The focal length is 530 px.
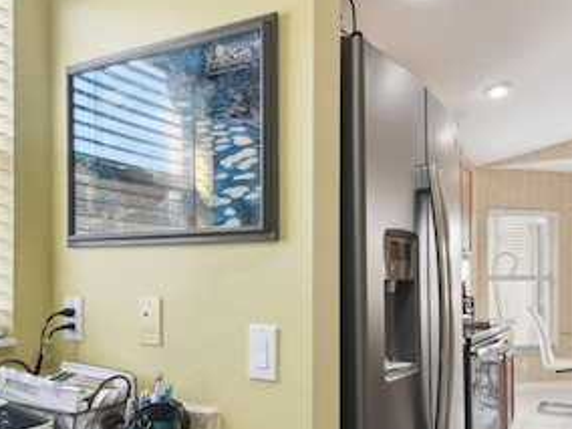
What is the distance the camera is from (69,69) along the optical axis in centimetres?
164

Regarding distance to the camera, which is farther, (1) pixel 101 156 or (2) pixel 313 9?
(1) pixel 101 156

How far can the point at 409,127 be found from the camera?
153cm

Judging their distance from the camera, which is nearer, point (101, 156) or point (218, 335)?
point (218, 335)

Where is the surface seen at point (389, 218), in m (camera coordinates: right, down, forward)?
(0.28, 0.02, 1.39)

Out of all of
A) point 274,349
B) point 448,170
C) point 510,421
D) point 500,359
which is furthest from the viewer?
point 510,421

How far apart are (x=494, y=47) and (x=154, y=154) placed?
7.82 ft

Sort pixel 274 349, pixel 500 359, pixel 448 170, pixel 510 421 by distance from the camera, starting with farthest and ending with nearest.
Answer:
1. pixel 510 421
2. pixel 500 359
3. pixel 448 170
4. pixel 274 349

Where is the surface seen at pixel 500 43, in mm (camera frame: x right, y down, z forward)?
(1222, -946, 3049)

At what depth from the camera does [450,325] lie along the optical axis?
1.50 m

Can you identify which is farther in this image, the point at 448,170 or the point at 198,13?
the point at 448,170

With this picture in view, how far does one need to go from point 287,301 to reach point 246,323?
0.40ft

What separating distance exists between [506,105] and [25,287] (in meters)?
3.75

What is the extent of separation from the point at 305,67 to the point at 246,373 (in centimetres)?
71

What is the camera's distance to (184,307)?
4.34 feet

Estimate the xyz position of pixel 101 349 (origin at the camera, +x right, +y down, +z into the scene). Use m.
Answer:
(-0.51, 0.39, 1.47)

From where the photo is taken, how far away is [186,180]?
1.37m

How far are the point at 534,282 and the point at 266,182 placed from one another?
5769 millimetres

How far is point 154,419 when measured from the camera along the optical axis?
1210mm

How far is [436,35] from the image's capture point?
282 centimetres

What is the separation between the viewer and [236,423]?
47.4 inches

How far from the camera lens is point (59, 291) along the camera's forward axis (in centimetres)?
160

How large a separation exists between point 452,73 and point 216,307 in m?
2.62
